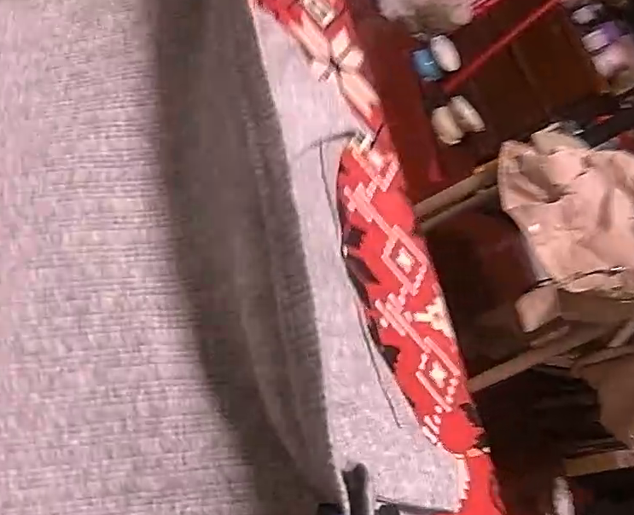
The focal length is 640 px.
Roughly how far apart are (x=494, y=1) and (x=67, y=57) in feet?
6.23

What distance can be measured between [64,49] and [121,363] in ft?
0.48

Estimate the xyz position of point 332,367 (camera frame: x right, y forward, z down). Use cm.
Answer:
(0.7, 30.9, 5.4)

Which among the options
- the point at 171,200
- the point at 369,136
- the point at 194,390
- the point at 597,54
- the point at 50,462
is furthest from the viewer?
the point at 597,54

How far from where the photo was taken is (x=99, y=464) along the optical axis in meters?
0.19

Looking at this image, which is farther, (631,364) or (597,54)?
(597,54)

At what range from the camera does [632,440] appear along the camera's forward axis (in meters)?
1.00

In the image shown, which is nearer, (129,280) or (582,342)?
(129,280)

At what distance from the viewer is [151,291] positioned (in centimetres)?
23.1

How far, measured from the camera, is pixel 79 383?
20.2cm

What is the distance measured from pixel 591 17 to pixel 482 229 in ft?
2.44

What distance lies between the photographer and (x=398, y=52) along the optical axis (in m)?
1.77

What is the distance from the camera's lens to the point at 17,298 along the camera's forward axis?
204mm

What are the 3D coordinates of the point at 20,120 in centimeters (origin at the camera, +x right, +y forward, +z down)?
(-12.0, 23.5, -5.9)

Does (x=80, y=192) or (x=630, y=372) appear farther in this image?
(x=630, y=372)

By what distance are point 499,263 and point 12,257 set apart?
154.1 centimetres

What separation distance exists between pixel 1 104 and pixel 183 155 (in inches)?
3.20

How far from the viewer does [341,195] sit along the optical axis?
38.8 cm

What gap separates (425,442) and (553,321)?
0.71m

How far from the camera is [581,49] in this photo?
162.2 centimetres

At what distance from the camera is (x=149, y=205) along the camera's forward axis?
0.810 ft

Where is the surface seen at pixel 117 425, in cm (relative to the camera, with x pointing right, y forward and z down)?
(-6.8, 20.1, 5.5)

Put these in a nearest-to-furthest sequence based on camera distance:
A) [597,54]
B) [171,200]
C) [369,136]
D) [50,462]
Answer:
[50,462] < [171,200] < [369,136] < [597,54]
